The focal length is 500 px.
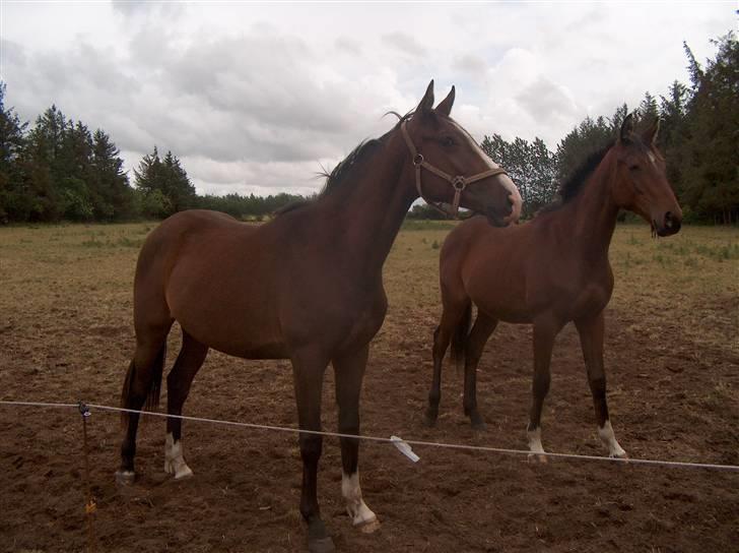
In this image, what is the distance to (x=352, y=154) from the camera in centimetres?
321

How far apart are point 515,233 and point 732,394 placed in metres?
2.87

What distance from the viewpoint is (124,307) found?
981 centimetres

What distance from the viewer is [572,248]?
427cm

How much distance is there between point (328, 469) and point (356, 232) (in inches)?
80.1

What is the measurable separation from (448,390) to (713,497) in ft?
9.61

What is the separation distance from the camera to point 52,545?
9.70 feet

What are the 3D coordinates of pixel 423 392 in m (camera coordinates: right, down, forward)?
(0.63, 1.36, 5.79)

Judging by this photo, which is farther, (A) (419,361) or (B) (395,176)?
(A) (419,361)

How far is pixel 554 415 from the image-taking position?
16.5ft

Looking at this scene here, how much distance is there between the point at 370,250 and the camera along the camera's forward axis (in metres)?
3.03

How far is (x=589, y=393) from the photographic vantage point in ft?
18.2

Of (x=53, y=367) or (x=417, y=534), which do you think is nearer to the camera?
(x=417, y=534)

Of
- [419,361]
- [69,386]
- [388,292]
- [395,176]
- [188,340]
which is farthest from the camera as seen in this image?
[388,292]

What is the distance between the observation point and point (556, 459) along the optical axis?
13.3 ft

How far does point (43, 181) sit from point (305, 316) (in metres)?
50.6

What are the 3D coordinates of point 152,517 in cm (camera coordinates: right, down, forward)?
(-143, 159, 327)

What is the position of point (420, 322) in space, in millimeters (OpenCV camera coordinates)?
(912, 822, 8828)

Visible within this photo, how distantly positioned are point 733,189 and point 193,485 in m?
38.1

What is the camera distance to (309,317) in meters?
2.93

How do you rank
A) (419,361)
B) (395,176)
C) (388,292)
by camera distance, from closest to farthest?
(395,176)
(419,361)
(388,292)

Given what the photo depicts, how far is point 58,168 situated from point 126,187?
21.7 feet
